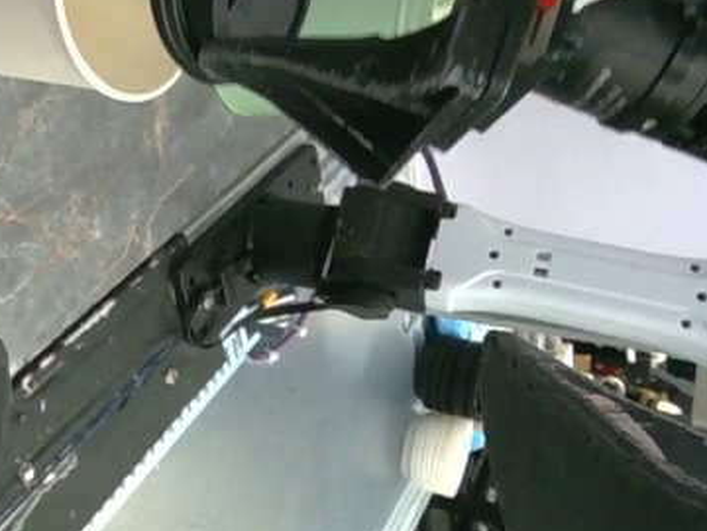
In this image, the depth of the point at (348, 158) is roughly 0.299m.
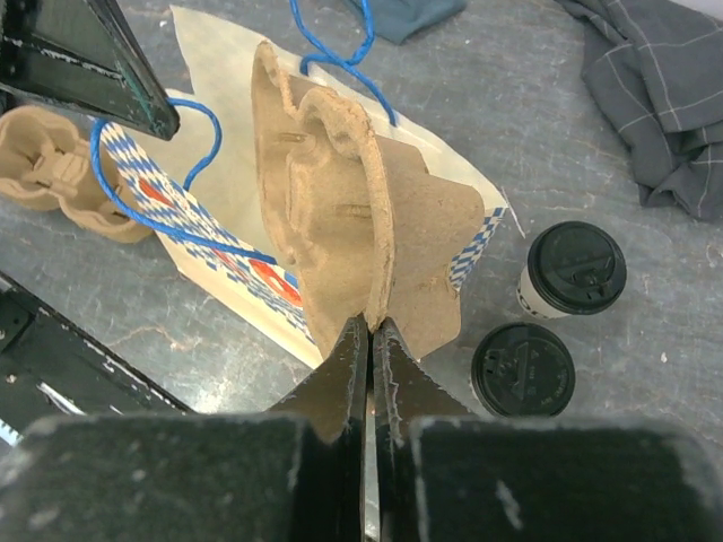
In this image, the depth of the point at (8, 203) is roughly 0.614m.
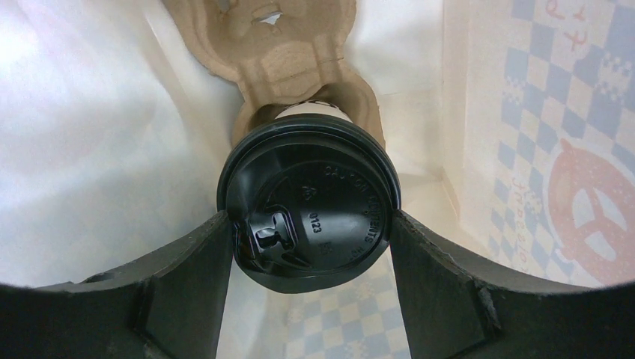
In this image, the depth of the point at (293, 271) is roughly 0.152m.
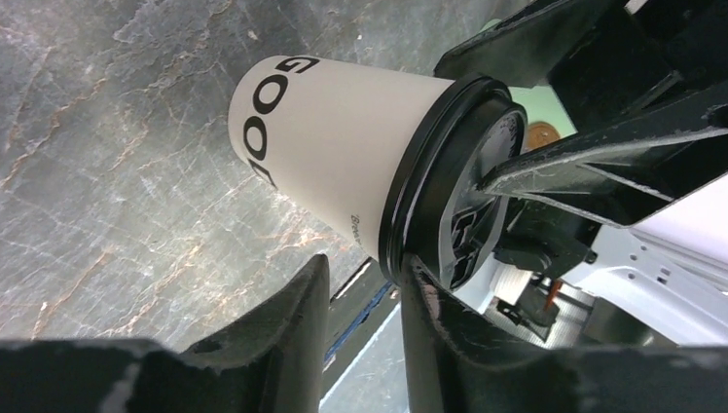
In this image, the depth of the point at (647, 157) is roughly 0.165m.
